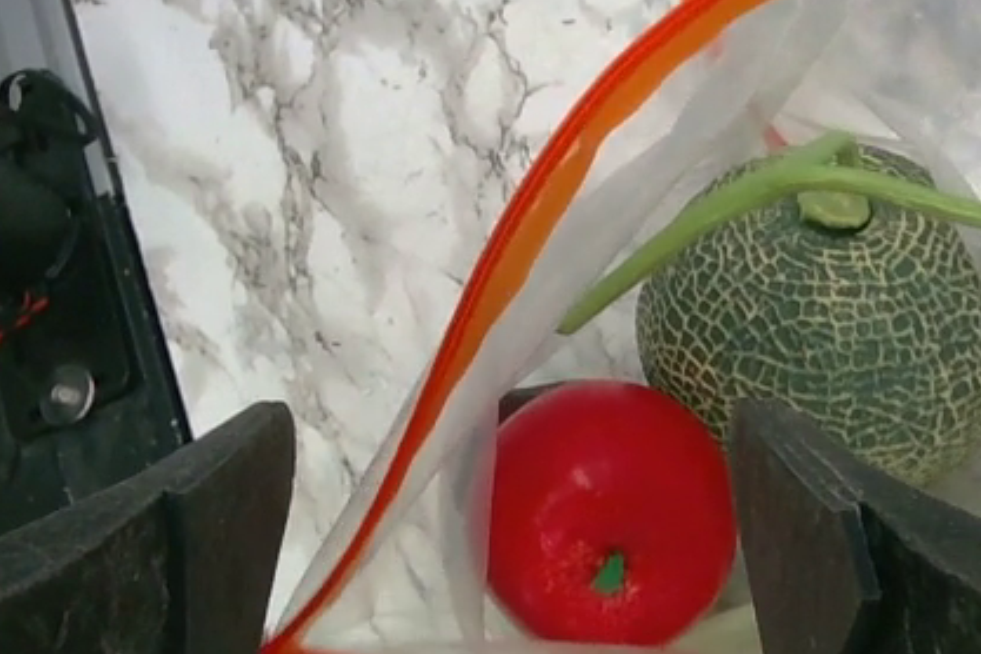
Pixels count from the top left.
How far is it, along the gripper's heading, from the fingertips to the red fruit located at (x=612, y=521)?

The red fruit located at (x=612, y=521): 27 mm.

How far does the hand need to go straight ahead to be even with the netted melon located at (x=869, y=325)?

The netted melon located at (x=869, y=325) is 73 mm ahead.

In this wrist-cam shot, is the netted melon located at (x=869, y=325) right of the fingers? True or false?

true

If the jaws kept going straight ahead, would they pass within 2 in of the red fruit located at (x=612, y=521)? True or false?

false

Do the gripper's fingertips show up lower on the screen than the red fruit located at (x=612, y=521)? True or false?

False.

